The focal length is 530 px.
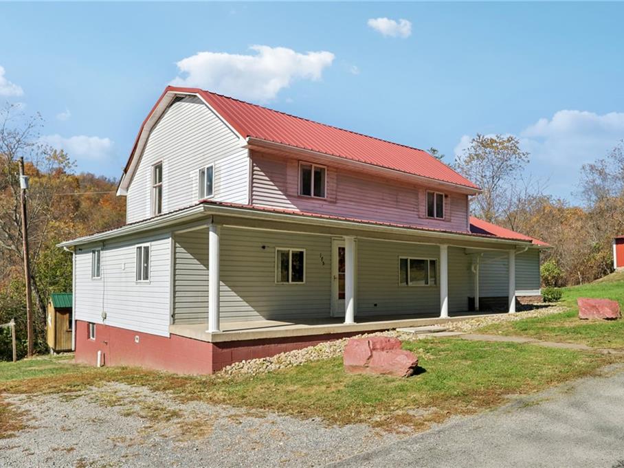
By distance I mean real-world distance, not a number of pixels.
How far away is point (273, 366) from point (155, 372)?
121 inches

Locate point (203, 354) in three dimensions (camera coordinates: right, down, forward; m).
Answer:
(-2.13, 2.37, 10.43)

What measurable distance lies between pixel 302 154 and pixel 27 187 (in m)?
12.8

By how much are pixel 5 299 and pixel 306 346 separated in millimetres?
21446

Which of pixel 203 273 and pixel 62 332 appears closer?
pixel 203 273

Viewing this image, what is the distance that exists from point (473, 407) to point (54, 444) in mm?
5002

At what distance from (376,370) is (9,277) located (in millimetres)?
26407

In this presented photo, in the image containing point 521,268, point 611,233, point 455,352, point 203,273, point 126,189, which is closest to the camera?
point 455,352

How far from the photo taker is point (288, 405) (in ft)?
24.4

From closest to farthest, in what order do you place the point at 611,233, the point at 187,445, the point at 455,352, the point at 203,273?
1. the point at 187,445
2. the point at 455,352
3. the point at 203,273
4. the point at 611,233

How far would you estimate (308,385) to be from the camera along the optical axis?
28.0ft

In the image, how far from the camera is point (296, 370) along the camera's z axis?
392 inches

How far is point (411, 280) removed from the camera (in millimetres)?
17381

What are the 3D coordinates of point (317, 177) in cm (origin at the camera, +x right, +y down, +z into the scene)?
(16, -157, 1477)

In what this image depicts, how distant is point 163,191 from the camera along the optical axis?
1658 cm

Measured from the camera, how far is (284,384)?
8859 millimetres

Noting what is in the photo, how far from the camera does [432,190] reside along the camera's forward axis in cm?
1793

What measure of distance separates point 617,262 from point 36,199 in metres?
32.8

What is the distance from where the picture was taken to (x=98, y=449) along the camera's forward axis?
19.2ft

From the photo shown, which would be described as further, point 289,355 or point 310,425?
point 289,355

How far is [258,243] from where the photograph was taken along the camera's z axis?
1366cm

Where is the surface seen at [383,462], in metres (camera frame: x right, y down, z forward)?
(0.66, 2.11, 4.88)

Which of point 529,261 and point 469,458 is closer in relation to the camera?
point 469,458
